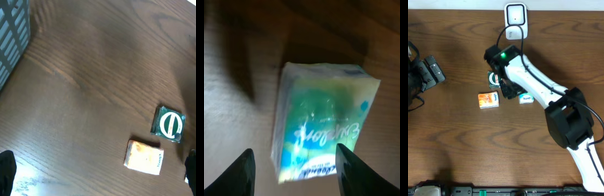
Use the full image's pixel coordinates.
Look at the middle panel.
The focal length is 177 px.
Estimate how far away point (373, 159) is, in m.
0.175
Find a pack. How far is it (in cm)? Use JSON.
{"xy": [321, 131], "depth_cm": 9.1}
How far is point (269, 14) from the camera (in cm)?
9.2
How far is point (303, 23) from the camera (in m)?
0.098
